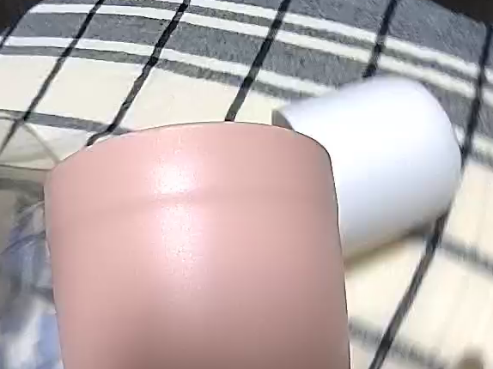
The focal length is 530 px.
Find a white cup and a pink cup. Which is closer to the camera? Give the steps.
White cup: pixel (391, 143), depth ≈ 18.6 cm
Pink cup: pixel (195, 244), depth ≈ 9.5 cm
Compare the depths: 9.5 < 18.6
Closer: pink cup
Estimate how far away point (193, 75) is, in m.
0.294
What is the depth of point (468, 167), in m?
0.241
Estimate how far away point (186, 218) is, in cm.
9.5
